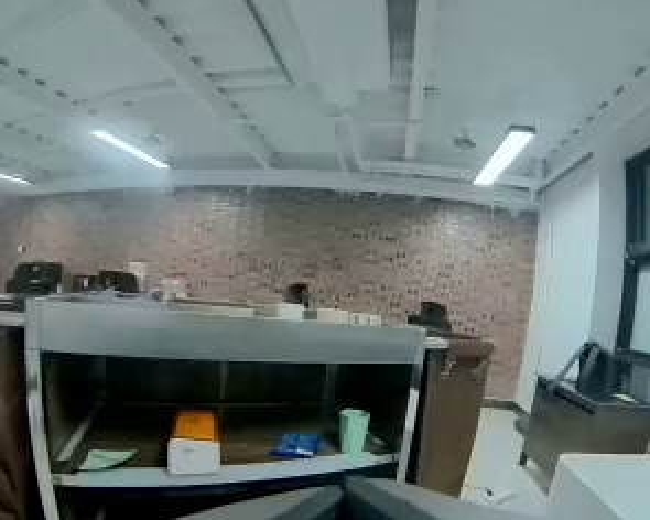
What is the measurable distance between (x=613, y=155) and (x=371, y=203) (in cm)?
265.9

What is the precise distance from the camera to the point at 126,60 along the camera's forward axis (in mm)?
2456

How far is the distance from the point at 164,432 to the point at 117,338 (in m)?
0.34

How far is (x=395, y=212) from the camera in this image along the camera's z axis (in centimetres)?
405.1

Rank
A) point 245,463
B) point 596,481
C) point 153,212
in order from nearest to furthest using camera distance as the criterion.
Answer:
point 245,463 < point 596,481 < point 153,212

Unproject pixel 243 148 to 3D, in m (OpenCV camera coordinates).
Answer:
(-0.995, -1.385, 4.064)

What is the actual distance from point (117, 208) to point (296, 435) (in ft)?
16.35

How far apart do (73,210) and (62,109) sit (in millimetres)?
2224

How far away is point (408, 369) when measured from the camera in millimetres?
698

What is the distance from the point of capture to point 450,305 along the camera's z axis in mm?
3782

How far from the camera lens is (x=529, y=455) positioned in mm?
1934

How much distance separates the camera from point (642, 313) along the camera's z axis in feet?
6.96

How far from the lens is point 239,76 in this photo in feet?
9.06

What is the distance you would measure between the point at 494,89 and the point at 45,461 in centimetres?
324.3

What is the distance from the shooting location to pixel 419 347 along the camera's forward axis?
2.263 feet

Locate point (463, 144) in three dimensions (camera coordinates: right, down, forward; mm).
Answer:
(1175, -1028, 2738)

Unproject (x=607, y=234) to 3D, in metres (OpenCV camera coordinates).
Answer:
(2.480, -0.327, 2.436)

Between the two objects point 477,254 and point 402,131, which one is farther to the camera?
point 477,254

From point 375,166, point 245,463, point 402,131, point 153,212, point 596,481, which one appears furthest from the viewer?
point 153,212

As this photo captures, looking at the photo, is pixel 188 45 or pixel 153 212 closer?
pixel 188 45

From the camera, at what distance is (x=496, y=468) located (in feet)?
6.54

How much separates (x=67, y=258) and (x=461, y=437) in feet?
18.82

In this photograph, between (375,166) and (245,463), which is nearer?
(245,463)
